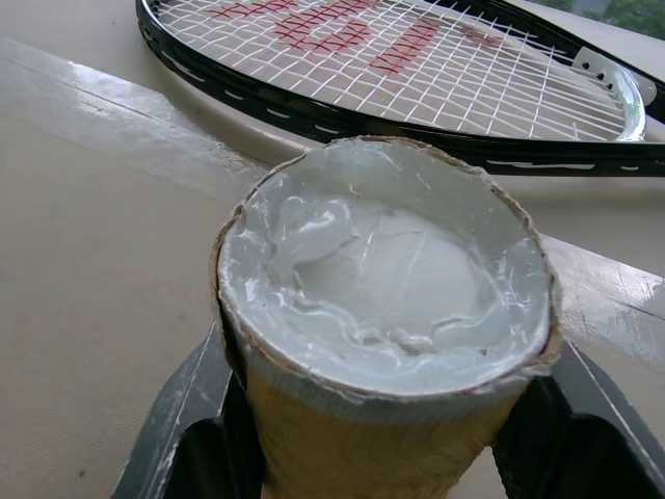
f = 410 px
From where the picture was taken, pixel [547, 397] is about 2.6 in away.
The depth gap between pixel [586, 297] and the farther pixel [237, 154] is 1.4 in.
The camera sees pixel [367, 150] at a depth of 2.9 in.
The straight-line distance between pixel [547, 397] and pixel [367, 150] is 2.0 in.
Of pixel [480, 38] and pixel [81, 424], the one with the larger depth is pixel [480, 38].
